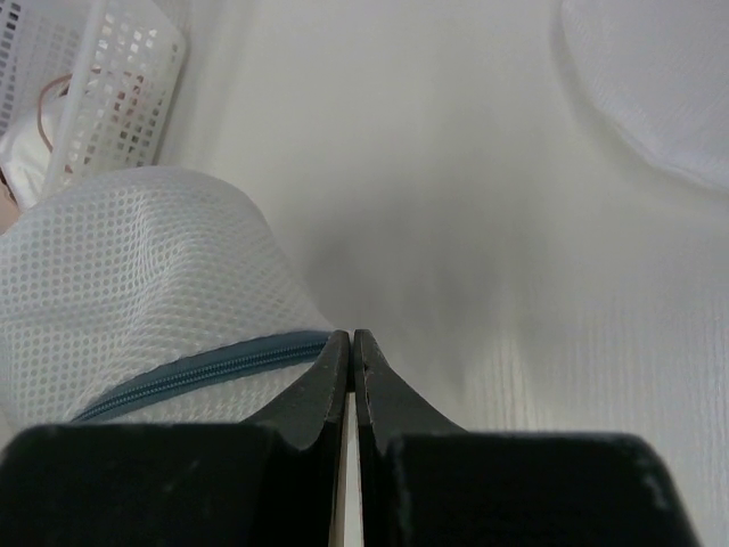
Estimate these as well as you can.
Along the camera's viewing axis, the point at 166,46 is 0.413 m out.
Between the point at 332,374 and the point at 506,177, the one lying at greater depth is the point at 506,177.
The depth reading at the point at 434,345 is 0.280 m.
